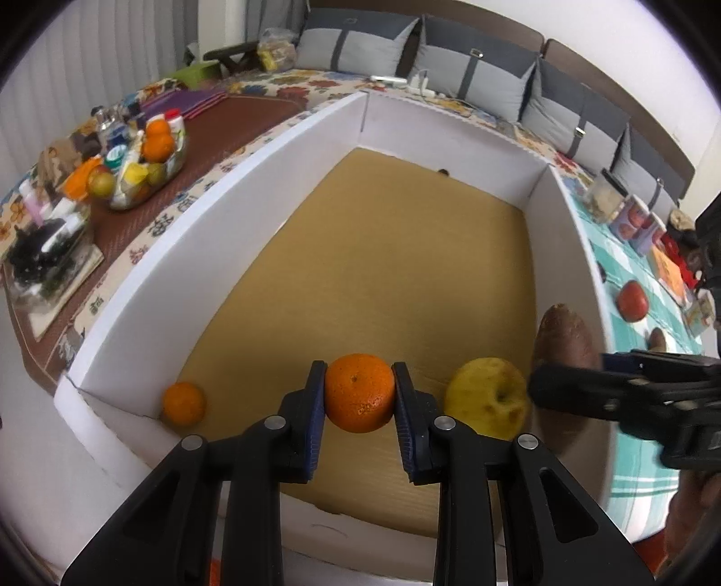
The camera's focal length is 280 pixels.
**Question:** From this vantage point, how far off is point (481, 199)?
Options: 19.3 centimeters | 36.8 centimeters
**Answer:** 36.8 centimeters

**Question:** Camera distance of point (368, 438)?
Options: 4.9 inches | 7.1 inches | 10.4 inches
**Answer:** 7.1 inches

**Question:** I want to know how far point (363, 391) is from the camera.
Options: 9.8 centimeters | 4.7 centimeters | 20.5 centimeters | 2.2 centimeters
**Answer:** 9.8 centimeters

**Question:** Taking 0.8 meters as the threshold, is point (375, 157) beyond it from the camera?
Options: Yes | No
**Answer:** No

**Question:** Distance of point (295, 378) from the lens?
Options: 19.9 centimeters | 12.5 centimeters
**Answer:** 19.9 centimeters

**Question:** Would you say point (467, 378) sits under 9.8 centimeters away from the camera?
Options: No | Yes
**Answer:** No

